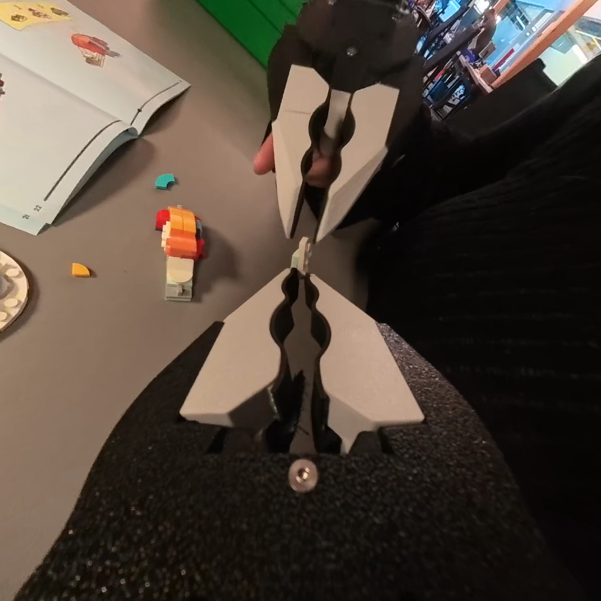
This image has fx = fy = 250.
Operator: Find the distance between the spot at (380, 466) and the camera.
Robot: about 5.1 centimetres
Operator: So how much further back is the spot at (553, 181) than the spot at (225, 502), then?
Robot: about 13.5 centimetres
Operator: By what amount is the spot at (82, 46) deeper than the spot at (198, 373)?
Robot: about 14.6 centimetres
